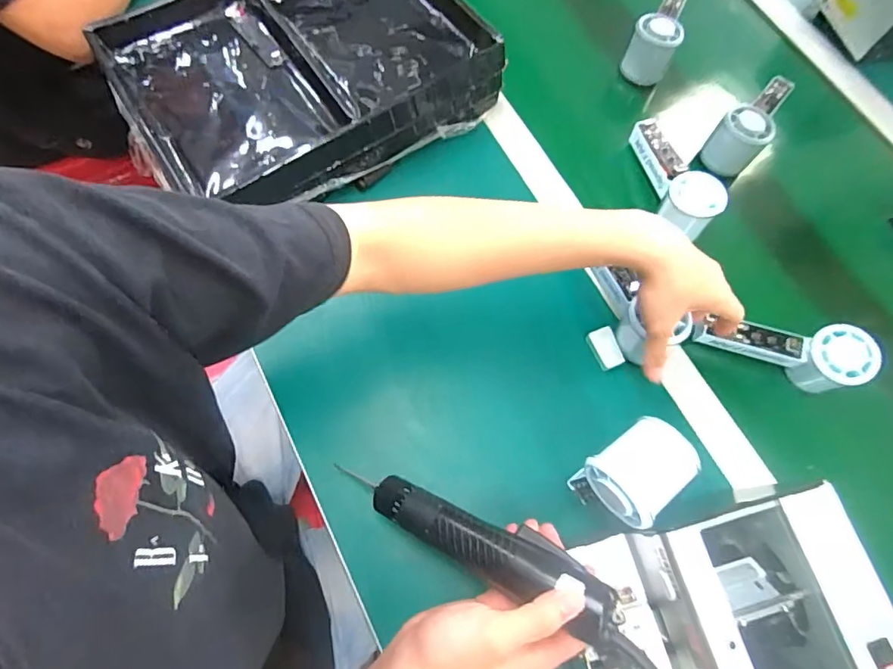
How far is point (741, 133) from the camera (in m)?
0.58
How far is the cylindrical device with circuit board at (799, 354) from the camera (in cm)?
52.2
